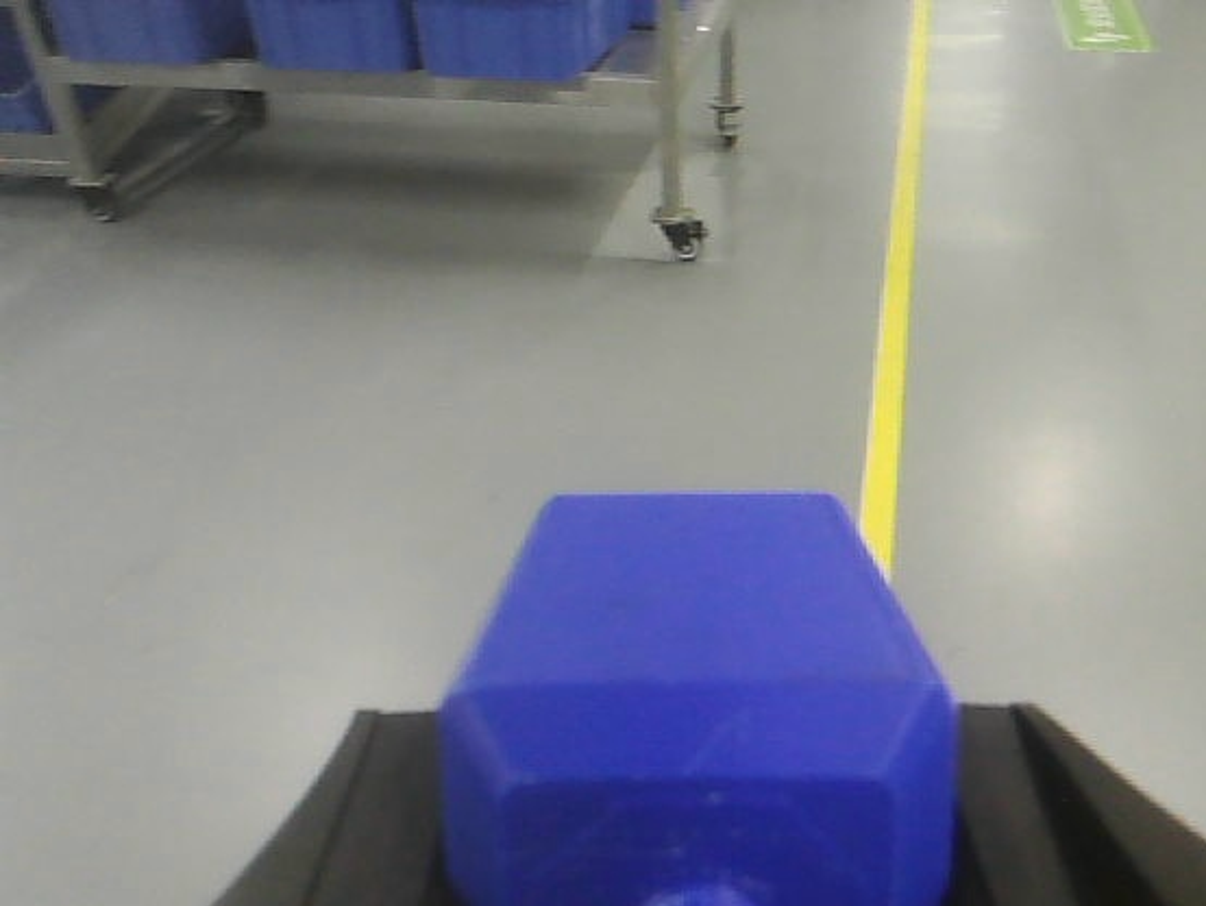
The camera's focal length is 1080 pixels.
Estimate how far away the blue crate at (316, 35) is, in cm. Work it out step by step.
Actual size ≈ 34.5 cm
Opposite edges: (255, 35), (412, 35)
Apparent size = 412 - 255 = 157 px
Depth = focal length · actual size / apparent size = 1080 · 34.5 / 157 = 237.3 cm
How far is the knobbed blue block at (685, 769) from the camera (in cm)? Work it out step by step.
Actual size ≈ 4.3 cm
Opposite edges: (442, 769), (952, 769)
Apparent size = 952 - 442 = 510 px
Depth = focal length · actual size / apparent size = 1080 · 4.3 / 510 = 9.1 cm
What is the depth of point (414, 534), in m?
1.713
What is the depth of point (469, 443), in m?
1.913
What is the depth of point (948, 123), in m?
3.142
